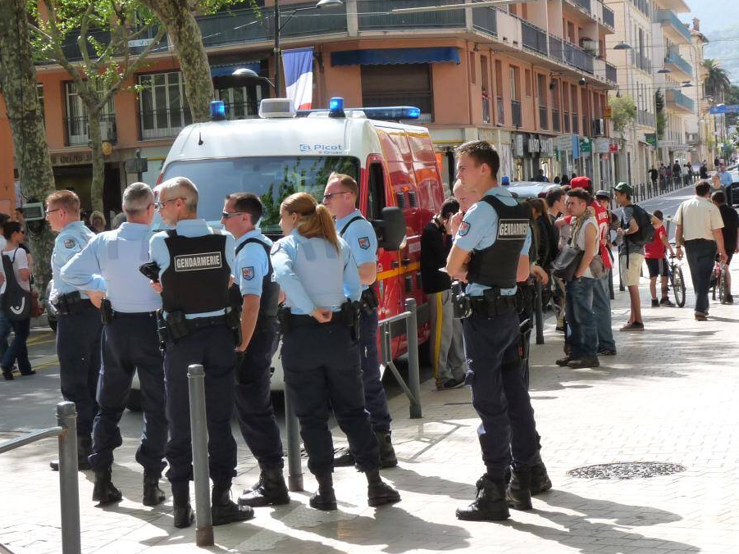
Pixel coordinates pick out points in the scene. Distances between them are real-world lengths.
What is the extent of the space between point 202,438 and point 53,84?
131 ft

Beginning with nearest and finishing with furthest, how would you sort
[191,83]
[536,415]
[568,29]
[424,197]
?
[536,415], [424,197], [191,83], [568,29]

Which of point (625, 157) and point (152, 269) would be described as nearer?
point (152, 269)

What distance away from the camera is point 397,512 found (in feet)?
22.4

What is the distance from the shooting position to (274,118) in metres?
11.7

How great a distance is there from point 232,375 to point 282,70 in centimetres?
3353

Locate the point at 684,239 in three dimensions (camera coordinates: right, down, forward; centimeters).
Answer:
(444, -53, 1643)

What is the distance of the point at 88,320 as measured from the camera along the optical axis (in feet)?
27.8

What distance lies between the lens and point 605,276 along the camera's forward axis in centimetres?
1261

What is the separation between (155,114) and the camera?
139 ft

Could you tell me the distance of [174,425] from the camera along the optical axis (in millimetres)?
6659

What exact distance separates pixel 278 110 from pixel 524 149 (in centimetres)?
3634

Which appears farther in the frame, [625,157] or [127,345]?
[625,157]

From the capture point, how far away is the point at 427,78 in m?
39.6

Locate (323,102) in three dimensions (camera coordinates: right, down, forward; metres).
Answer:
(-1.53, -5.82, 38.67)

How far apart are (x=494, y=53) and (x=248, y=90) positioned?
31.3ft

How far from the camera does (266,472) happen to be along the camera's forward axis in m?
7.15

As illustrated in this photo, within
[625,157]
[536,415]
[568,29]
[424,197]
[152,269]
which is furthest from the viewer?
[625,157]

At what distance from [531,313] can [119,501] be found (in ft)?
9.60

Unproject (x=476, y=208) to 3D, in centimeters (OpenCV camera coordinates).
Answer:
(60, -39, 655)

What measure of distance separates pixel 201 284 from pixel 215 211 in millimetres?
4054

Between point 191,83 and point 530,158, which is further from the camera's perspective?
point 530,158

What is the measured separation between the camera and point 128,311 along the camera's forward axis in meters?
7.18
